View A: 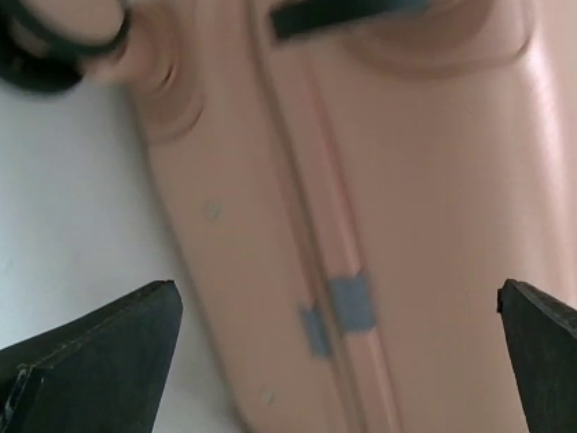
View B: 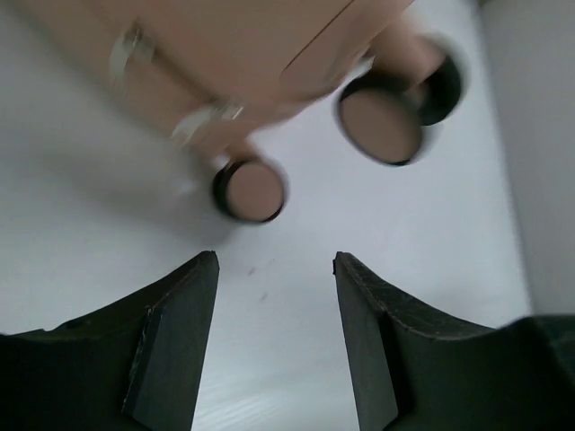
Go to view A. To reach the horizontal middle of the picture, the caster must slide right.
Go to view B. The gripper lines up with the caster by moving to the right.
